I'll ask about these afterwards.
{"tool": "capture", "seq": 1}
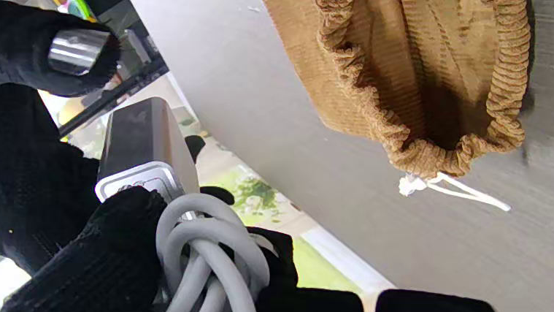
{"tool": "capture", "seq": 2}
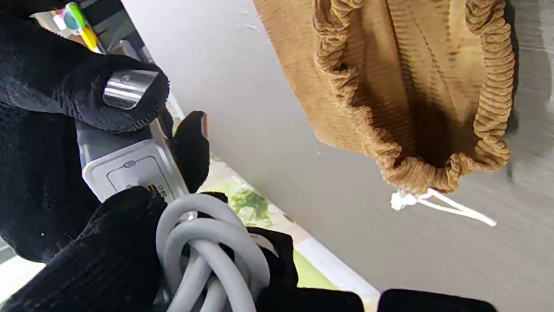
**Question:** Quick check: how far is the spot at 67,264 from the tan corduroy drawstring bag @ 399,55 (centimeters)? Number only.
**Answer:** 24.6

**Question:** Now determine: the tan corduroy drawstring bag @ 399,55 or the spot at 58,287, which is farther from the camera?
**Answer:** tan corduroy drawstring bag @ 399,55

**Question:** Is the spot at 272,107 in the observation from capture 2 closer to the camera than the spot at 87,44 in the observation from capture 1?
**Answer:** no

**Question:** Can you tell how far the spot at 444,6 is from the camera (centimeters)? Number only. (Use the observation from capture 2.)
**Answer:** 22.7

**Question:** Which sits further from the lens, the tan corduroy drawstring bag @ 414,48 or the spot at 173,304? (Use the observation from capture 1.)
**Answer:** tan corduroy drawstring bag @ 414,48

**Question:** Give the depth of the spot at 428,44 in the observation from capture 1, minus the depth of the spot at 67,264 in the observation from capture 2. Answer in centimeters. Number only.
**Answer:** 18.5

